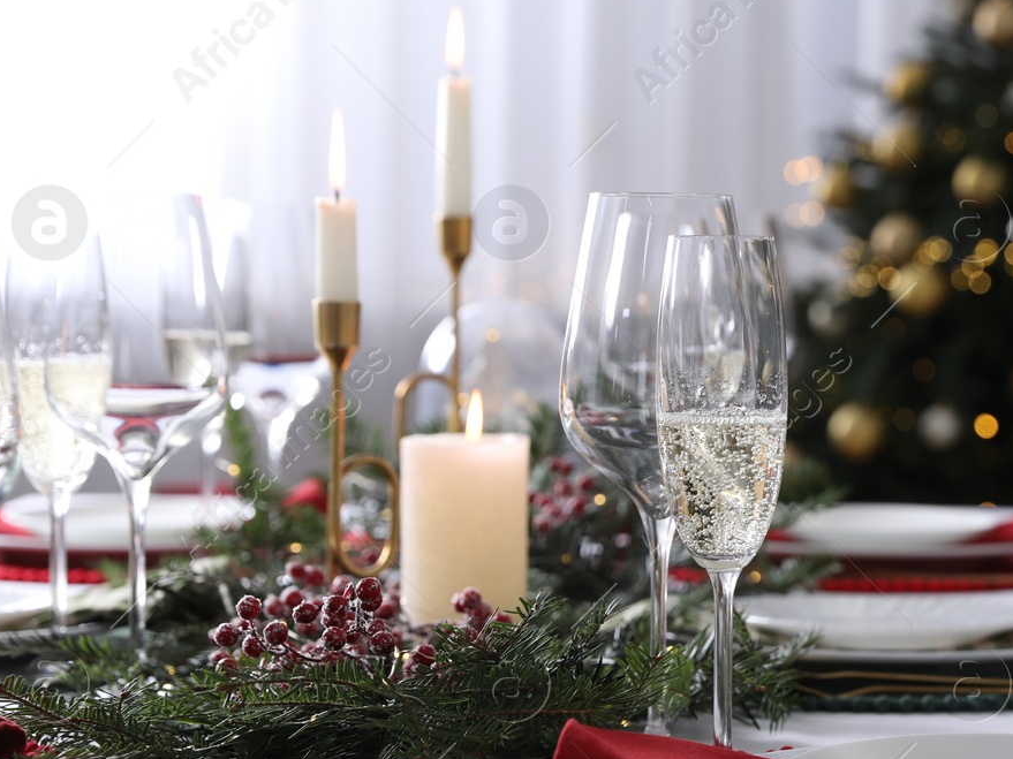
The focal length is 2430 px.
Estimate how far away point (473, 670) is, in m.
1.072
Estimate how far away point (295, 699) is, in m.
1.046
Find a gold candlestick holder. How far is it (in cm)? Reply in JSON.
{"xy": [339, 359], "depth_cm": 137.1}
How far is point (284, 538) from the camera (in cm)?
151.9
